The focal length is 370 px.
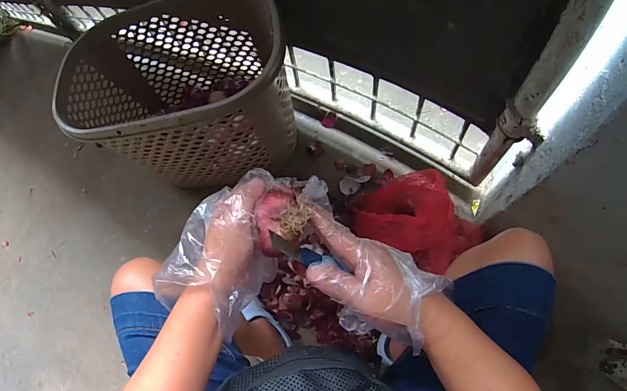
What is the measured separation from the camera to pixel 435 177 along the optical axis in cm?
66.9

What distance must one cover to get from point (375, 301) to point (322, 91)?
0.705 meters

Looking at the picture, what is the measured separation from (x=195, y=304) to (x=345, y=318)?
0.129m

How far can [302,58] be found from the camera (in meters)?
1.035

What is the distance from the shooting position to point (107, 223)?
904 mm

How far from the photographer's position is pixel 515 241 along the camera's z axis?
1.150 ft

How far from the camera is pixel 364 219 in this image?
75.7cm

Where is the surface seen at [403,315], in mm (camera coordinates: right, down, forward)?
(74, 92, 277)

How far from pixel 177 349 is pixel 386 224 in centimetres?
49.1

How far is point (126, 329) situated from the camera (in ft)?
1.277

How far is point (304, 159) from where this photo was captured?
892mm

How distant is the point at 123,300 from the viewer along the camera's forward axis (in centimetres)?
40.2

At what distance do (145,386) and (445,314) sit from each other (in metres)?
0.261

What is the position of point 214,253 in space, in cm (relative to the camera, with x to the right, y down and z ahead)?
(-8.0, 4.7, 28.8)

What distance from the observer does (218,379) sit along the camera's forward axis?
1.281 ft

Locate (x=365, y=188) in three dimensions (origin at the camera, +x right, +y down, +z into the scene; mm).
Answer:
(124, -19, 867)
